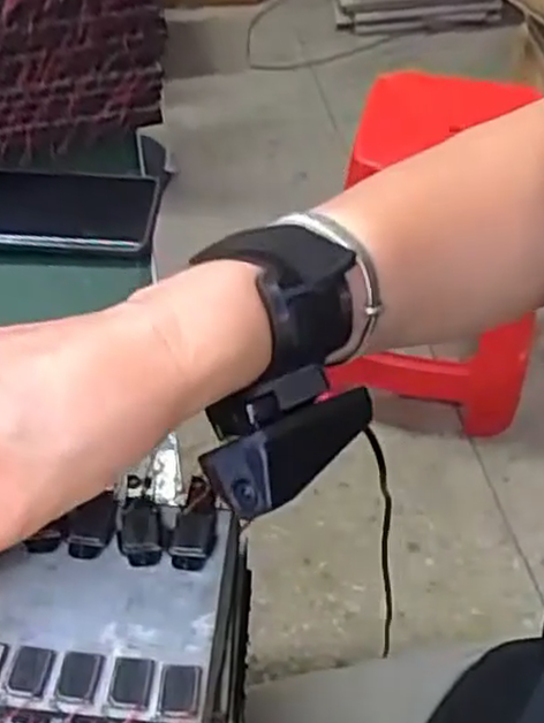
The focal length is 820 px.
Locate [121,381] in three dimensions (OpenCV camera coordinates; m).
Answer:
(-0.044, 0.006, 0.240)

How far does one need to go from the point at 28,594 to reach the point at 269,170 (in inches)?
63.19

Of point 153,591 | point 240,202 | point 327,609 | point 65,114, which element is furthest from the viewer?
point 240,202

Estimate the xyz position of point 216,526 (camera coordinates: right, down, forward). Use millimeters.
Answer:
(-20, 60, 294)

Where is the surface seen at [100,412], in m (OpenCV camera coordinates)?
(-0.050, 0.015, 0.237)

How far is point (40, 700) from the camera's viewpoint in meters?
0.25

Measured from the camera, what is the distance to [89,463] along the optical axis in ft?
0.78

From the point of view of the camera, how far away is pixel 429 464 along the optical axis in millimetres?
1264

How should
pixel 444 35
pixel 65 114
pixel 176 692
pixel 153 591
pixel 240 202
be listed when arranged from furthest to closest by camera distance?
1. pixel 444 35
2. pixel 240 202
3. pixel 65 114
4. pixel 153 591
5. pixel 176 692

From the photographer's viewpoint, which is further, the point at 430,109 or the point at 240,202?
the point at 240,202

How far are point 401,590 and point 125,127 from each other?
0.78 m

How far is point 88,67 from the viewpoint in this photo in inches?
22.11

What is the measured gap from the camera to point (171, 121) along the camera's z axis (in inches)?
72.02

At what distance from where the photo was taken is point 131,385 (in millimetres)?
241

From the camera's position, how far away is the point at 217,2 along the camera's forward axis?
220.5cm

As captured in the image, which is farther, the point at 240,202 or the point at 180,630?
the point at 240,202

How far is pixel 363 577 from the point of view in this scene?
114.0 cm

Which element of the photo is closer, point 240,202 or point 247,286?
point 247,286

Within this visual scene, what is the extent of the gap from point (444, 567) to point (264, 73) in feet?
4.20

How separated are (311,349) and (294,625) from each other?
2.917ft

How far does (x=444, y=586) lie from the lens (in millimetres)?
1134

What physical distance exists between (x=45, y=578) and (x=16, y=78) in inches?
15.03

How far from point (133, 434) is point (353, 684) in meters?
0.34
